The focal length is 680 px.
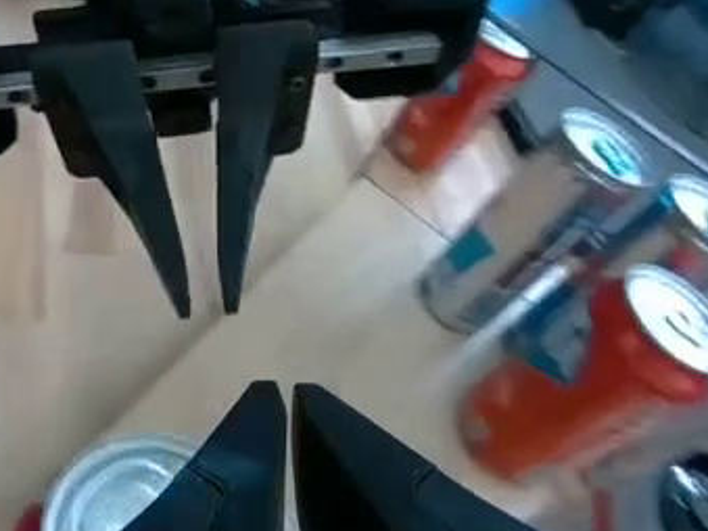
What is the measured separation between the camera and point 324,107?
1.996 ft

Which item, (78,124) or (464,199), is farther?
(464,199)

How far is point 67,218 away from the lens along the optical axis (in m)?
0.406

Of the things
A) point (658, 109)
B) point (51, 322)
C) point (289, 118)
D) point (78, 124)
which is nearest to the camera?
point (78, 124)

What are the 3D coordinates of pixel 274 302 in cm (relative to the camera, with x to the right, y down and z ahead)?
(-4.5, 2.1, 38.1)

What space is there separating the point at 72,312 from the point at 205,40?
0.715ft

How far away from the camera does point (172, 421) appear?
0.306 metres

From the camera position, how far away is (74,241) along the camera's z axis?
39.7 cm

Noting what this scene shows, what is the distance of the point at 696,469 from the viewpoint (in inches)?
8.29

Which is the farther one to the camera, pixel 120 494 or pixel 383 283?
pixel 383 283

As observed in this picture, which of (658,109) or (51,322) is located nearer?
(51,322)

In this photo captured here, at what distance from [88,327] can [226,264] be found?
0.220 m

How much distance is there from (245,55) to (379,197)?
0.297 metres

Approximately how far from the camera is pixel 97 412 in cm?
33.6

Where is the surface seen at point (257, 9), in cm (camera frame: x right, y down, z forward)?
(-2.9, -7.7, 20.7)

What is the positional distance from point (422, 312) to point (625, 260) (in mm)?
115

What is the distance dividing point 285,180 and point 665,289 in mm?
281

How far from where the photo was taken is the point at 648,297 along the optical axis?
32.0cm

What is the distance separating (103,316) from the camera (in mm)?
374

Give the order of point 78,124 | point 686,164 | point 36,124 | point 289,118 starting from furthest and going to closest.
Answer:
point 36,124 → point 686,164 → point 289,118 → point 78,124

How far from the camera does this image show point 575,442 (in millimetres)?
340

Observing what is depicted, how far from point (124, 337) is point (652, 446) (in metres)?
0.319

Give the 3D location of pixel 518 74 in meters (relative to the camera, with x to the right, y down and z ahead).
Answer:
(0.121, -0.144, 0.550)
